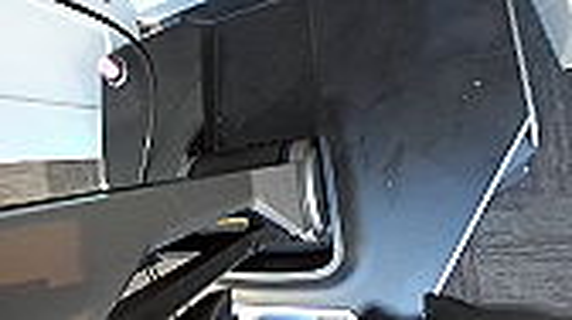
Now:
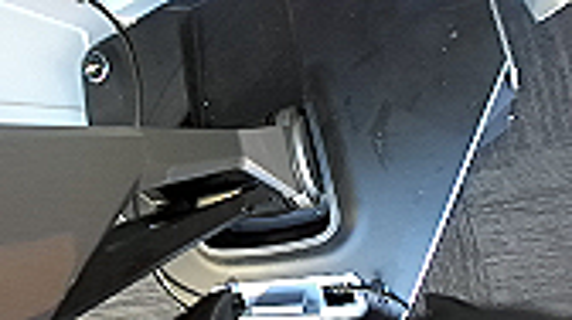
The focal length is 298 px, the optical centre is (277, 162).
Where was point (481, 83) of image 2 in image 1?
[501, 136]
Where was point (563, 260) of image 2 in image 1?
[564, 309]
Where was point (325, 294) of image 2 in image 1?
out of view
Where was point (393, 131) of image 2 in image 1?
[406, 173]
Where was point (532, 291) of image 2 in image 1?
out of view
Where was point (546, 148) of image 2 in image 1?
[560, 195]
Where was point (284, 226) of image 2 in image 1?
[286, 252]
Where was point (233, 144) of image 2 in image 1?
[245, 186]
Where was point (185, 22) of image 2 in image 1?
[207, 36]
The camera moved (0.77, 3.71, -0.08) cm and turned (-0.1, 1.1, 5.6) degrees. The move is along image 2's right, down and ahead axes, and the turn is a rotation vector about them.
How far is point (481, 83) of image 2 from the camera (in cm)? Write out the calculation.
Match in image 1: (501, 136)
Lens distortion: small
Corrected for the turn = (501, 136) rotated by (0.1, -1.1, -5.6) degrees = (489, 115)
Shift in y = 115 − 83 = 32 px
Pixels from centre = 115 − 162 = -47 px
Depth = (focal length × move down − pixels from centre × move ahead) / shift = (298 × 3.71 − (-47) × (-0.08)) / 32 = (1105.58 − 3.76) / 32 = 1101.82 / 32 = 34.4 cm
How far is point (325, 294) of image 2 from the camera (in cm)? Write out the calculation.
Match in image 1: out of view, so can't triangulate
Depth ≈ 39.8 cm
